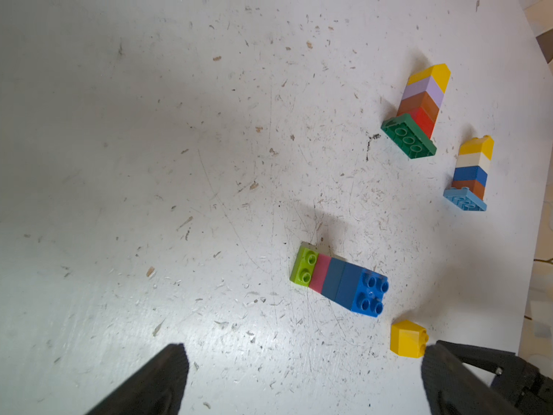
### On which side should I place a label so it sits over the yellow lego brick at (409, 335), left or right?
Right.

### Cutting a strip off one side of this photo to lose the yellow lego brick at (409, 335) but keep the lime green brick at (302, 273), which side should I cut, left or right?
Right.

